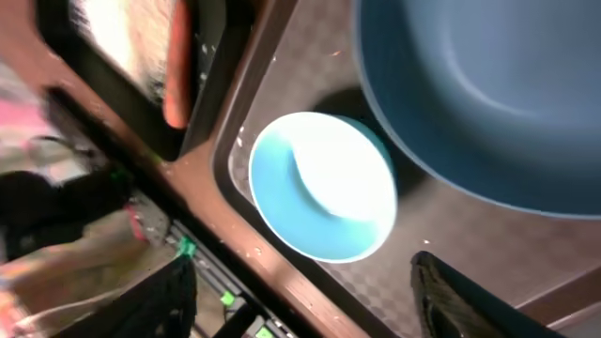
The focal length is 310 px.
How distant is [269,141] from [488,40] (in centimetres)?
16.1

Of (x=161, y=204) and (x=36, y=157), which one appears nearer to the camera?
(x=161, y=204)

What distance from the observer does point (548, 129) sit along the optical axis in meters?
0.18

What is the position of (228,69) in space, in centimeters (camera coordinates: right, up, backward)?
(-6.3, 8.9, -27.6)

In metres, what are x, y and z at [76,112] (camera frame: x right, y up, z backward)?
(-0.327, 0.082, -0.445)

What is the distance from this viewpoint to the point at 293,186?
11.07 inches

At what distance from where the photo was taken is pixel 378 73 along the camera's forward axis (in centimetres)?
18.5

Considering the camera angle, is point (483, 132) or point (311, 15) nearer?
point (483, 132)

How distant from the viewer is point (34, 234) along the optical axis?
314 mm

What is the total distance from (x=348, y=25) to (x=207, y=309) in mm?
398

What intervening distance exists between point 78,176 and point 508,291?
0.51m

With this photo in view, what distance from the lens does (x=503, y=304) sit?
6.4 cm

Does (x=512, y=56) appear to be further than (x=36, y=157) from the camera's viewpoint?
No

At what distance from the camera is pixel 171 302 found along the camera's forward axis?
7.5cm

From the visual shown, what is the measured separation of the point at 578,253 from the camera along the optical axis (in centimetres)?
19.6

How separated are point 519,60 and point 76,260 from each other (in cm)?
161.1

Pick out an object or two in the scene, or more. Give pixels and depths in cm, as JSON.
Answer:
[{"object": "bowl", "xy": [324, 189], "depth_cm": 27.5}]

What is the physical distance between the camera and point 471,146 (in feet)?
0.63
